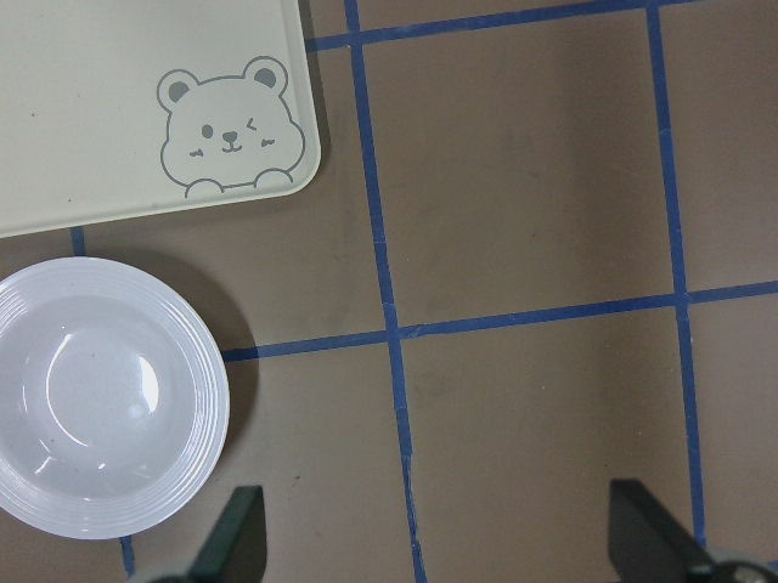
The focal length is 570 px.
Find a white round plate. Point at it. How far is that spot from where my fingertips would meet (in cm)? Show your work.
Where the fingertips would meet: pixel (433, 494), depth ≈ 16.0 cm
White round plate: pixel (114, 394), depth ≈ 46.7 cm
Ahead = object depth - fingertip depth = 46.7 - 16.0 = 30.7 cm
Right of the fingertips ≈ -24.1 cm
Down from the fingertips ≈ 2.7 cm
Distance = sqrt(ahead^2 + right^2 + down^2) = sqrt(30.7^2 + (-24.1)^2 + 2.7^2) = 39.1 cm
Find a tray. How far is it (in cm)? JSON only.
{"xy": [144, 108], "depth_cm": 45.1}
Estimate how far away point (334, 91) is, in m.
0.451
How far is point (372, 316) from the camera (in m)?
0.467
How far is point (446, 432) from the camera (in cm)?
47.5
